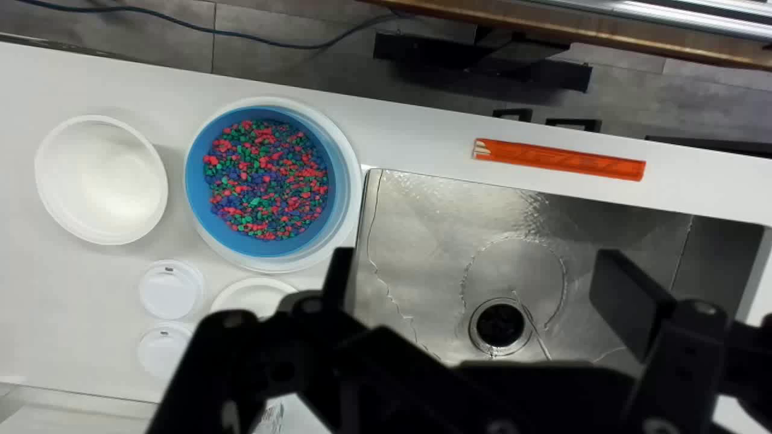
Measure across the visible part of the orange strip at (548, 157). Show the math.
Actual size ≈ 22.6 cm
Endpoints: (473, 147), (644, 172)
Apparent size = √((644 − 473)² + (172 − 147)²) = 173 px
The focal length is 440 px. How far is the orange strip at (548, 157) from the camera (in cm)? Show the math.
Depth = focal length × actual size ÷ apparent size = 440 × 22.6 ÷ 173 = 57.5 cm
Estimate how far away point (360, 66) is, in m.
1.38
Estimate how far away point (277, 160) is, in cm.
55.2
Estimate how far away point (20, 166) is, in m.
0.58
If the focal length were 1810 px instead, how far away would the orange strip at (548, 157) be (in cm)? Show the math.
Depth = focal length × actual size ÷ apparent size = 1810 × 22.6 ÷ 173 = 236.5 cm
